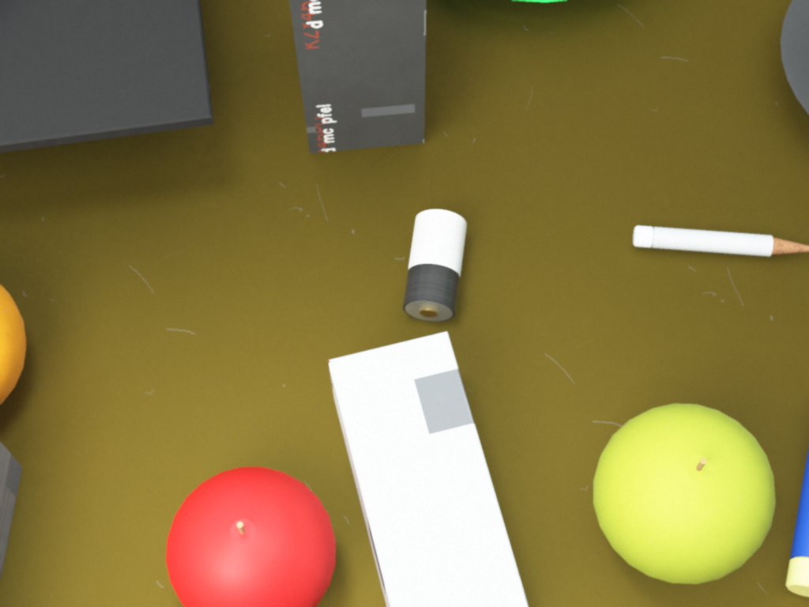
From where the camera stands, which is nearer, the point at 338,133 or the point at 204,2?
the point at 338,133

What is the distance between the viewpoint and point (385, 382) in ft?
2.021

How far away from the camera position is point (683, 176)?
0.717 m

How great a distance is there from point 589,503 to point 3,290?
292 millimetres

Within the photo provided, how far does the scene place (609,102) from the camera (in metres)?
0.736

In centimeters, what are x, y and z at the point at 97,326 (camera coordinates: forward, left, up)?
(68.4, 15.3, -1.2)

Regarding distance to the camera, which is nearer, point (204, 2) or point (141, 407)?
point (141, 407)

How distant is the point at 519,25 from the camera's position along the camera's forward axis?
757 millimetres

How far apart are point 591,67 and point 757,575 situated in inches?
11.19

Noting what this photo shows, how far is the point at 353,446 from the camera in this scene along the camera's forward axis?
604 mm

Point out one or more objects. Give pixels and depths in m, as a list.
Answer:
- battery (434, 265): 0.668 m

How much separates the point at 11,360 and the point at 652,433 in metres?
0.291

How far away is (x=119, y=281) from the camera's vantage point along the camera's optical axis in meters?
0.695

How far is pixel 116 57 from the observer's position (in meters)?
0.656

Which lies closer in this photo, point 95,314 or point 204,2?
point 95,314

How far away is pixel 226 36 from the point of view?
0.755m

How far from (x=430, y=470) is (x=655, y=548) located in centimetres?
10.1

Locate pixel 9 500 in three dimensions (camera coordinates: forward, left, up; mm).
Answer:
(638, 183, -92)
